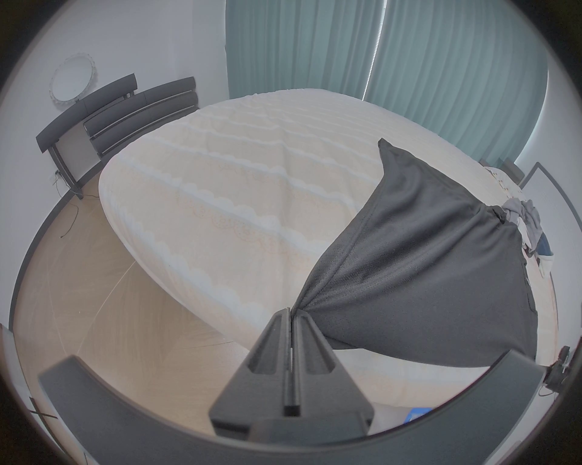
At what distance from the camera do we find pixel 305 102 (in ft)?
1.677

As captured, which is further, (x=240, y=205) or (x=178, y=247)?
(x=240, y=205)

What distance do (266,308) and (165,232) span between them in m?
0.125

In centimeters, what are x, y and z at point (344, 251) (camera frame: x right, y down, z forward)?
(4.8, 1.7, 13.4)

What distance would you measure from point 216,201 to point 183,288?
0.095 meters

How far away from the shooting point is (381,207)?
0.170 m

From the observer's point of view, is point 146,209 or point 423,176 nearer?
point 146,209

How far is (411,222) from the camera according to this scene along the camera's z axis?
161 mm

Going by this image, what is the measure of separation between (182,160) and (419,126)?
4.259 feet

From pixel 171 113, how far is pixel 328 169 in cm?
198.2

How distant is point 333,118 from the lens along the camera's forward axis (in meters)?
0.393

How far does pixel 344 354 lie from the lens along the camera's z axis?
3.76 inches

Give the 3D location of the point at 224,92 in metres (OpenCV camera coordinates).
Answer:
(-0.860, -1.832, 1.543)

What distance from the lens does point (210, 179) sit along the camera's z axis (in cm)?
18.0

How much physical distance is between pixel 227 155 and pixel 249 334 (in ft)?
0.758

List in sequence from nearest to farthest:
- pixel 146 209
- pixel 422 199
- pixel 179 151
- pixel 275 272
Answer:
1. pixel 275 272
2. pixel 146 209
3. pixel 422 199
4. pixel 179 151

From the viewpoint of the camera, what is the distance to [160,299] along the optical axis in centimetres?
43.4

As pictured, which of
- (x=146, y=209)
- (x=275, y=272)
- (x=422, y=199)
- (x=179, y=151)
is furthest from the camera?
(x=179, y=151)

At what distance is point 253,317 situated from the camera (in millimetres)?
108

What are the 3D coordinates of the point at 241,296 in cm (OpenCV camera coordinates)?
(-3.8, 5.0, 11.4)

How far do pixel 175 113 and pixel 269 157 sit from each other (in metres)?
1.933

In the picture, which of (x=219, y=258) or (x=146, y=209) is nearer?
(x=219, y=258)

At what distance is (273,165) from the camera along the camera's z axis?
0.676 ft
